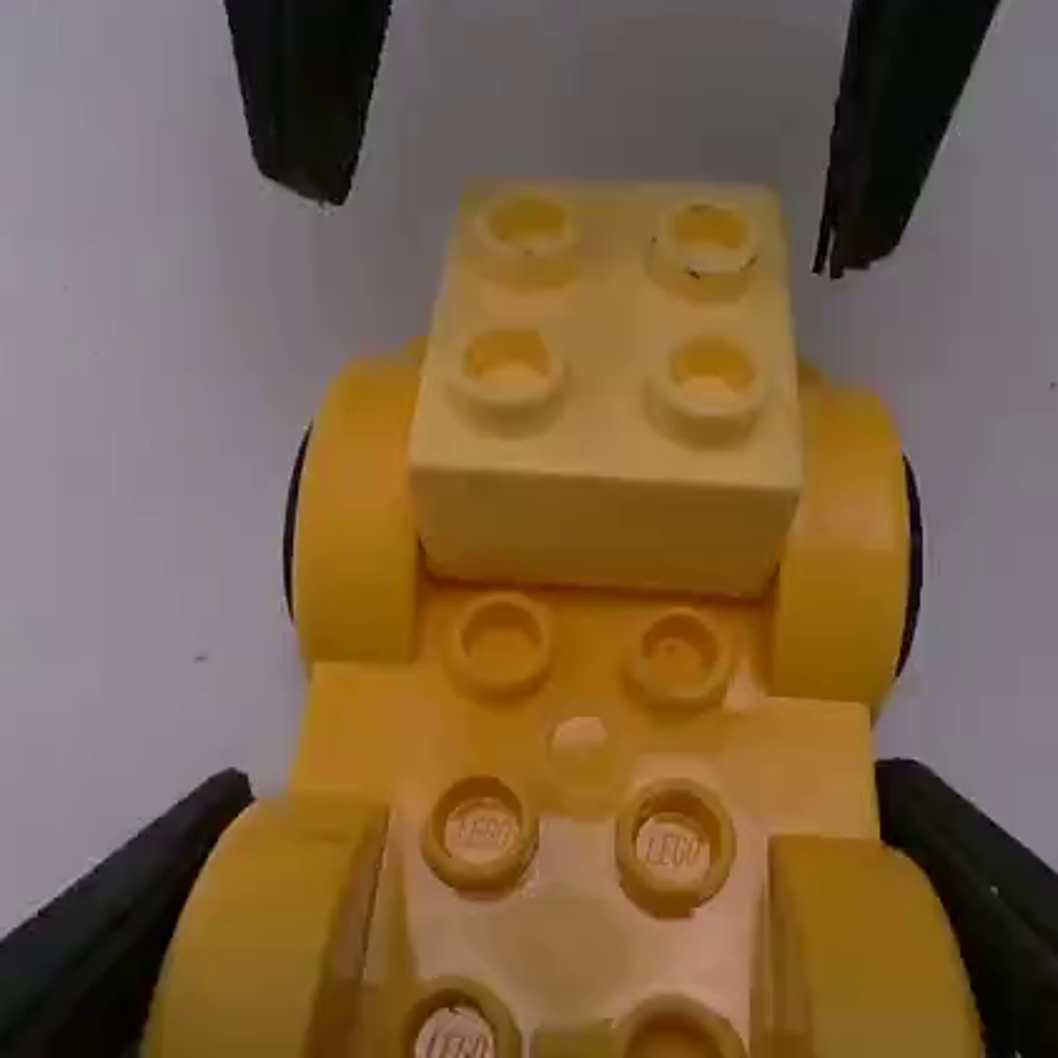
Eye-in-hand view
Not the length, the width: how wide is the yellow block at x=607, y=419 (millimeters)?
About 32 millimetres across.
